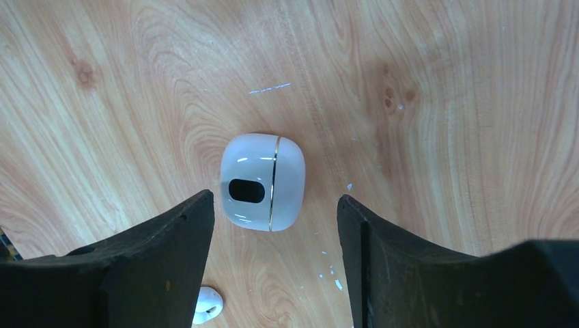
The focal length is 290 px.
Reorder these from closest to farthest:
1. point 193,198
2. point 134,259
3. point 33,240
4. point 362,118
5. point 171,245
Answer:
1. point 134,259
2. point 171,245
3. point 193,198
4. point 362,118
5. point 33,240

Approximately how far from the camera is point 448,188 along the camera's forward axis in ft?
0.539

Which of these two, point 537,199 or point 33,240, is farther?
point 33,240

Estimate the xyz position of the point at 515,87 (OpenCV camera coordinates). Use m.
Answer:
(0.114, -0.037, 0.144)

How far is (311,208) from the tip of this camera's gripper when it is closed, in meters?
0.035

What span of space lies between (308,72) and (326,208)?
7.9 cm

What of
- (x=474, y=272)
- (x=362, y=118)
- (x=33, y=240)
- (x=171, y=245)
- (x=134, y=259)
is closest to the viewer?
(x=474, y=272)

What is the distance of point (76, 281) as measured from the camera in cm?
5.2

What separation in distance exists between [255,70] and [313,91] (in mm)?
33

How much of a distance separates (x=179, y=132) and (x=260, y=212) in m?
0.076

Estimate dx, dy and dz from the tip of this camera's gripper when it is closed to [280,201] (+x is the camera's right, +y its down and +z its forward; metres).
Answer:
(0.003, -0.001, -0.025)

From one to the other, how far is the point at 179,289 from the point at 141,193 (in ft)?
0.338

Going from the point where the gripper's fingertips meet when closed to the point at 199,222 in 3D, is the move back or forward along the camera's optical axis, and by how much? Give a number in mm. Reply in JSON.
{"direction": "back", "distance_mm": 26}

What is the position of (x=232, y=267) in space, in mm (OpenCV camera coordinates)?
(-36, 70, 196)

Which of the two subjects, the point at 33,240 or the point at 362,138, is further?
the point at 33,240

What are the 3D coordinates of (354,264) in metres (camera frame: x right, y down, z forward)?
(0.025, 0.038, 0.108)

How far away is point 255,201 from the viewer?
0.410 feet

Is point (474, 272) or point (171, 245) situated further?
point (171, 245)

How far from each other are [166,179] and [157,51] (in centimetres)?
7.4

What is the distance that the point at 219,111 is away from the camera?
0.532ft

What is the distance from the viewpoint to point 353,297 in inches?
4.44

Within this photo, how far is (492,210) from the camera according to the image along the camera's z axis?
166 millimetres

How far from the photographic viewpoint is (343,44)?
146 millimetres

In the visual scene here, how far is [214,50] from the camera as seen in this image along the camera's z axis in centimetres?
15.2

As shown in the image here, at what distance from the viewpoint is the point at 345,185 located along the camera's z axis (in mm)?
169

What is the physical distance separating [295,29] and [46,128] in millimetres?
159

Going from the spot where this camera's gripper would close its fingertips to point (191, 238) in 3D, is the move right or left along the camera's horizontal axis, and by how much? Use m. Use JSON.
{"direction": "left", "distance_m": 0.030}
